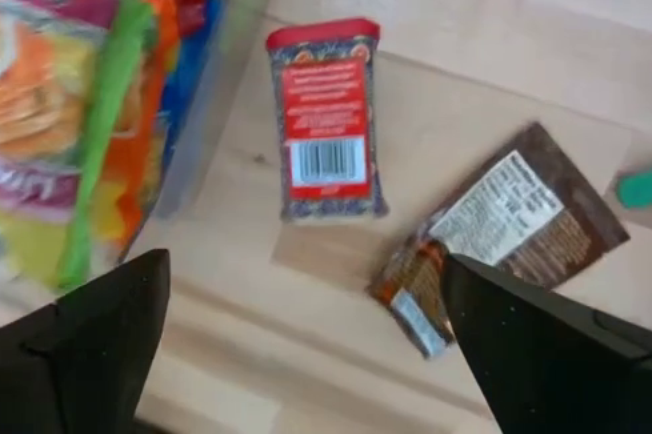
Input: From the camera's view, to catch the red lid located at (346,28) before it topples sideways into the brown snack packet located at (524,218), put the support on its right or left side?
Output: right
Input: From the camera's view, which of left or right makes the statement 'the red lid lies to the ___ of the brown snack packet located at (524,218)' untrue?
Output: right
